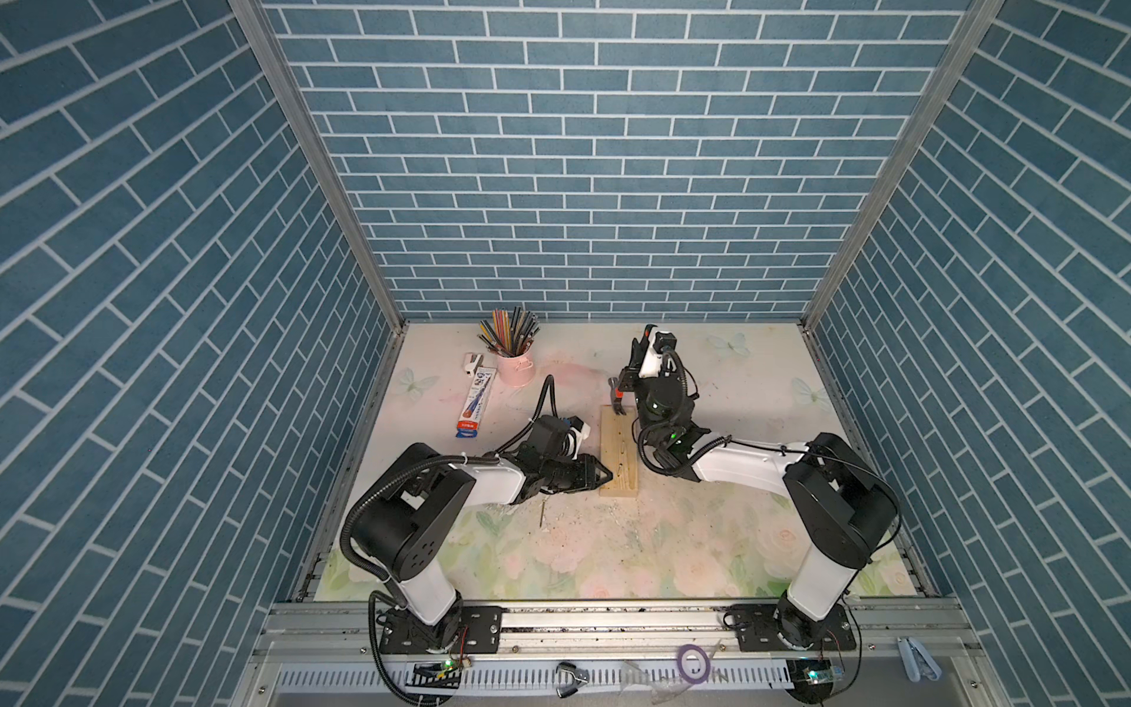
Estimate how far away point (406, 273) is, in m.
1.139
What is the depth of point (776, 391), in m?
1.085
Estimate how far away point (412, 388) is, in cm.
108.9
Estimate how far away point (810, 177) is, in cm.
94.3
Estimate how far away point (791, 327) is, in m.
1.241
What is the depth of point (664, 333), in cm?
72.7
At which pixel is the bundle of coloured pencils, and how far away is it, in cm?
(505, 333), 104.4 cm
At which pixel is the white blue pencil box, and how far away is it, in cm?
(469, 420), 100.9 cm
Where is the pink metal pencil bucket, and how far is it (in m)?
(515, 372), 1.032 m
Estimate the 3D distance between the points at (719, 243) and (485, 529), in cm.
84.6
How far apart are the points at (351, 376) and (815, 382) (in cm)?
115.7
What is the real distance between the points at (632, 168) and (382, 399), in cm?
80.4
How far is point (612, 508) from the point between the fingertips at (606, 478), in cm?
6.2
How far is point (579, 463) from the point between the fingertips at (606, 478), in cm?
10.3
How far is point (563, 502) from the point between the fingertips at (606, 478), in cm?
10.4
